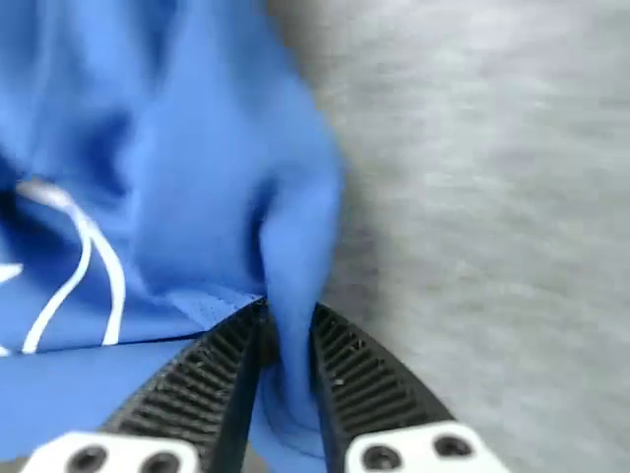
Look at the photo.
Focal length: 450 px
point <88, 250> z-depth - 156 mm
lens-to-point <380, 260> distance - 151 mm
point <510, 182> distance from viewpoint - 144 mm
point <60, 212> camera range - 156 mm
